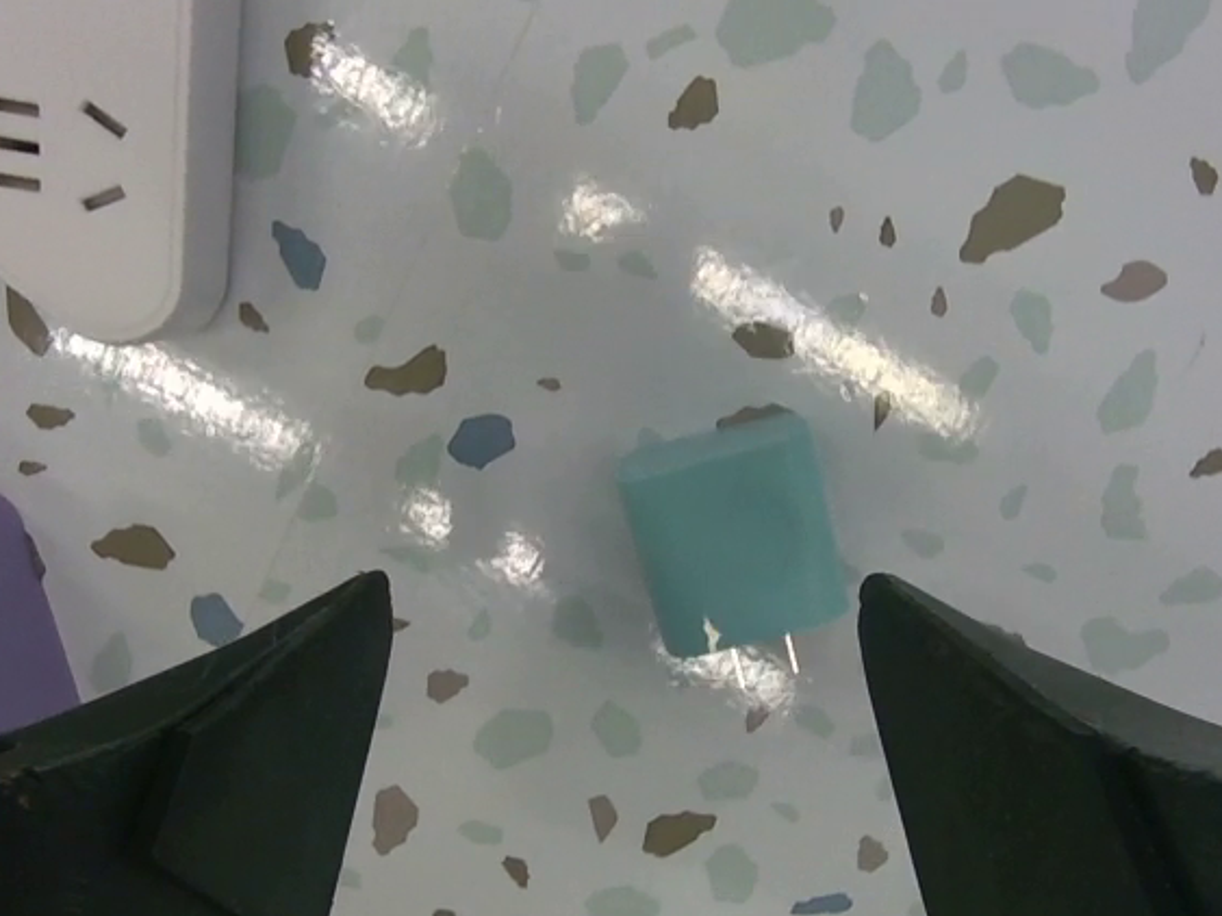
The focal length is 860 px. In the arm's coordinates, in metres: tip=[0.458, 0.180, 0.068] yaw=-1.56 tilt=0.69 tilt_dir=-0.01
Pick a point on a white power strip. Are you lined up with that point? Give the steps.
White power strip: pixel (77, 77)
Going straight down, the gripper lands at: (622, 525)
Gap right in the picture ≈ -0.096 m
Gap up in the picture ≈ 0.090 m
Picture right, in the arm's axes = (cos(yaw), sin(yaw)) = (cos(-1.56), sin(-1.56)) = (0.011, -1.000)
Picture up, in the arm's axes = (-sin(yaw), cos(yaw)) = (1.000, 0.011)
Move = gap right * picture right + gap up * picture up = -0.096 * (0.011, -1.000) + 0.090 * (1.000, 0.011) = (0.089, 0.097) m
Goal = tip + move = (0.458, 0.180) + (0.089, 0.097) = (0.547, 0.277) m
Length of the move = sqrt(0.089^2 + 0.097^2) = 0.132 m
Lined up (within 0.02 m)? 0.132 >= 0.02, so no
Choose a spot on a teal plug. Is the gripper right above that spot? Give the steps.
Teal plug: pixel (728, 502)
Going straight down, the gripper lands at: (622, 525)
Gap right in the picture ≈ 0.022 m
Gap up in the picture ≈ 0.011 m
Picture right, in the arm's axes = (cos(yaw), sin(yaw)) = (cos(-1.56), sin(-1.56)) = (0.011, -1.000)
Picture up, in the arm's axes = (-sin(yaw), cos(yaw)) = (1.000, 0.011)
Move = gap right * picture right + gap up * picture up = 0.022 * (0.011, -1.000) + 0.011 * (1.000, 0.011) = (0.011, -0.022) m
Goal = tip + move = (0.458, 0.180) + (0.011, -0.022) = (0.469, 0.158) m
Length of the move = sqrt(0.011^2 + (-0.022)^2) = 0.025 m
Lined up (within 0.02 m)? 0.025 >= 0.02, so no
